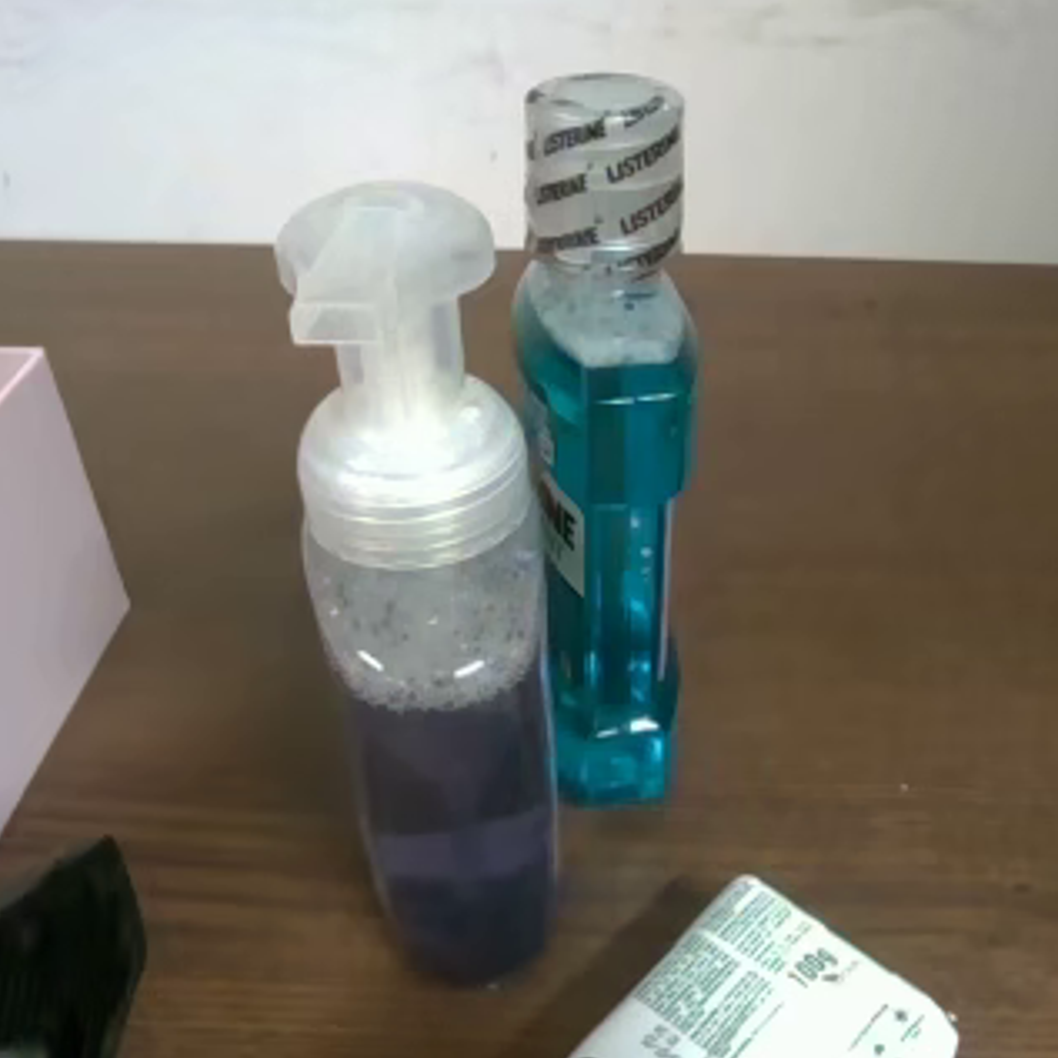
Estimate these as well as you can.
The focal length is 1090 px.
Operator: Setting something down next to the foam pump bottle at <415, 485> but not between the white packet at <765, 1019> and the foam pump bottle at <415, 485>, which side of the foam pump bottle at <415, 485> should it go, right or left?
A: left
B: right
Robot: A
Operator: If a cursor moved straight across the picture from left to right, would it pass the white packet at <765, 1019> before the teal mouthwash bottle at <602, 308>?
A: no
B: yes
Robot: A
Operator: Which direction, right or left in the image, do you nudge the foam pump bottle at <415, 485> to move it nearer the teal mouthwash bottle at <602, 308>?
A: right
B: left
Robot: A
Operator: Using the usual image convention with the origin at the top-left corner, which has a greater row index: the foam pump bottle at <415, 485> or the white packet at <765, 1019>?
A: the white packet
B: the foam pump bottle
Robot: A
